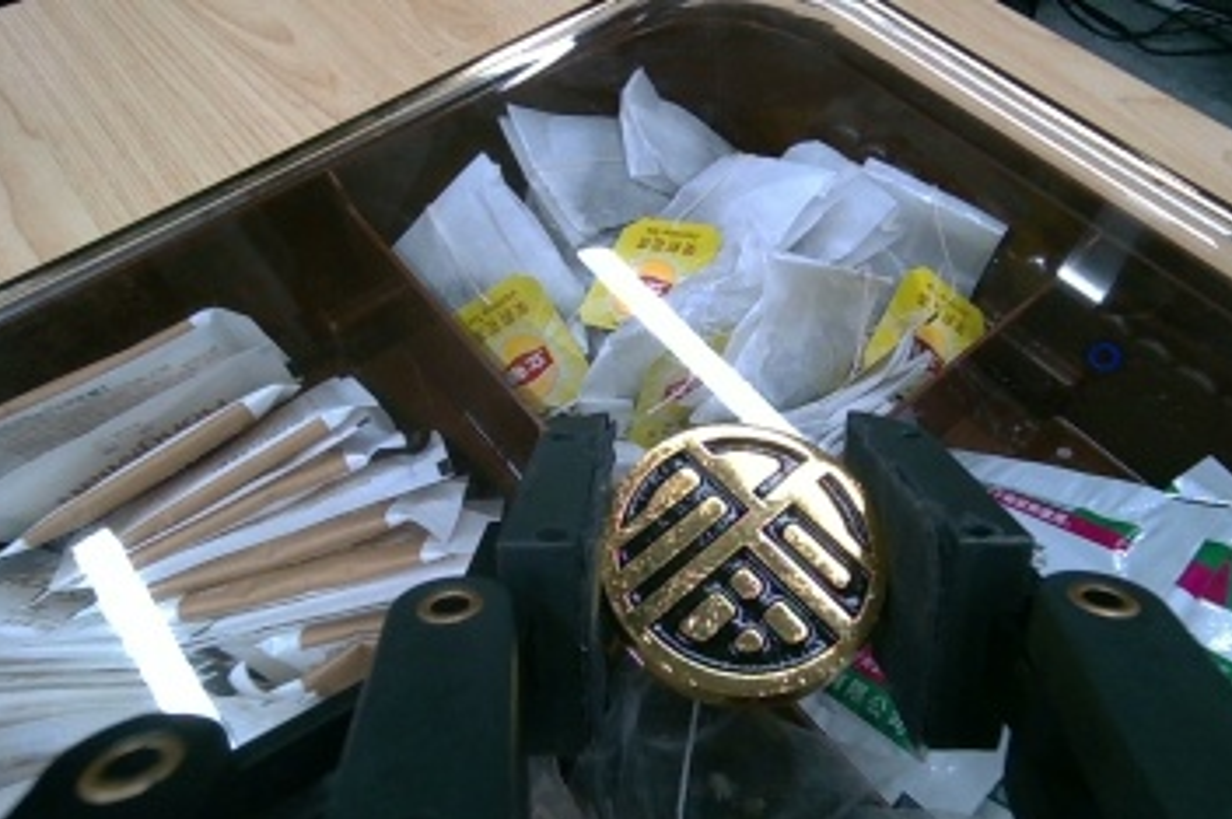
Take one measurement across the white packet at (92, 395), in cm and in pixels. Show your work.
Real size ≈ 1.2 cm
Edges: (80, 369), (105, 423)
Size in the image = sqrt((105 - 80)^2 + (423 - 369)^2) = 60 px
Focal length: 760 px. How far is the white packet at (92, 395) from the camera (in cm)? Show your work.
Depth = focal length * real size / size in the image = 760 * 1.2 / 60 = 15.2 cm
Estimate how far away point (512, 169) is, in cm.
19.5
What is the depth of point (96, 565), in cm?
14.3
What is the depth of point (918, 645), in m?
0.076
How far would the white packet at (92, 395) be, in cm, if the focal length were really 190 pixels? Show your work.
Depth = focal length * real size / size in the image = 190 * 1.2 / 60 = 3.8 cm
